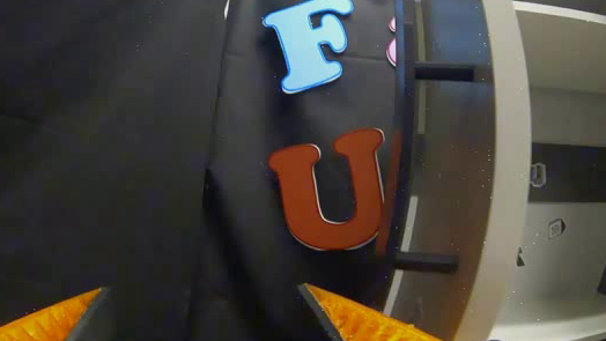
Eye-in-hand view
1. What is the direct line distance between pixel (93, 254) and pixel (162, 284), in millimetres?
approximately 208 mm
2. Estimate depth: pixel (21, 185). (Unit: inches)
approximately 18.6 in
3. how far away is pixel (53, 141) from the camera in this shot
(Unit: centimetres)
approximately 52.3 cm
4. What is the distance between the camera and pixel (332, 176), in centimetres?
approximately 81.0 cm
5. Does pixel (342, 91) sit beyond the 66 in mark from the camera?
nope
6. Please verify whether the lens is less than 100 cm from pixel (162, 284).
yep
